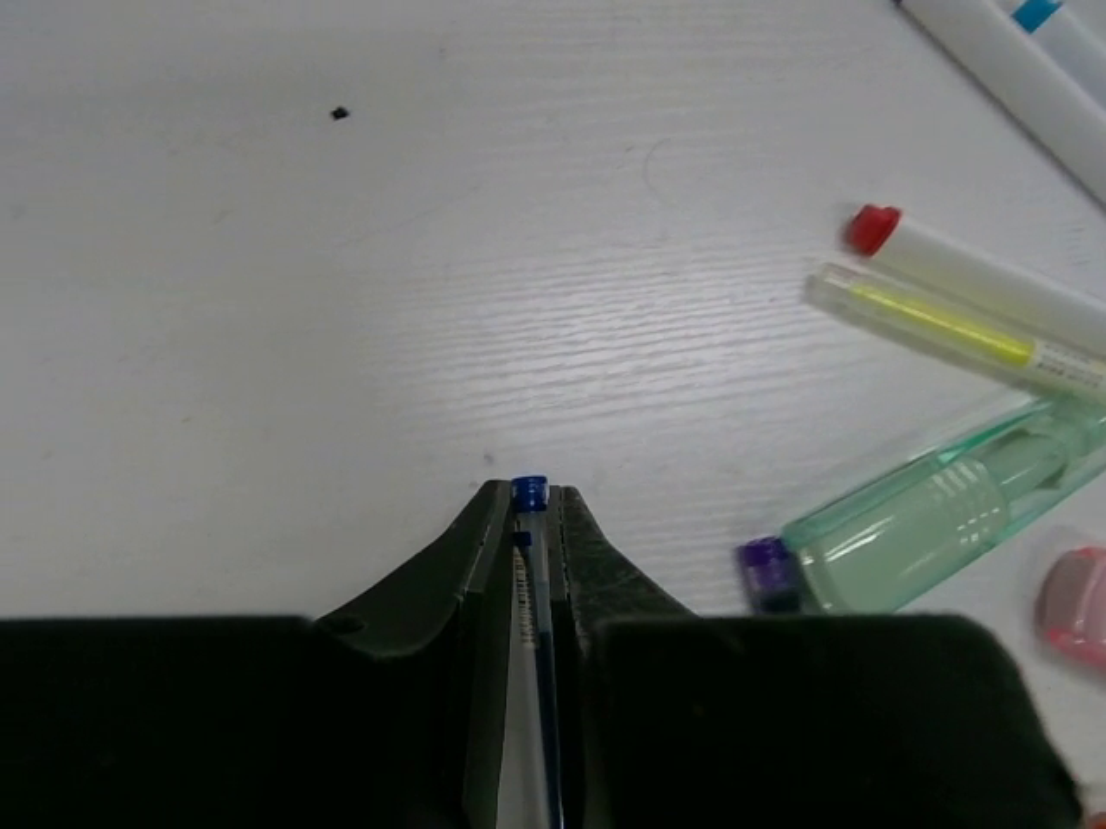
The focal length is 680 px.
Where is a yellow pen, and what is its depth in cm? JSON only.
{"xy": [851, 292], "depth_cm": 16.4}
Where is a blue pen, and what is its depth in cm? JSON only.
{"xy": [527, 491], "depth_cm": 15.3}
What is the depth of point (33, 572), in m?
0.148
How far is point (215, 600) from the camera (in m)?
0.150
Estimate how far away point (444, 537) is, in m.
0.109
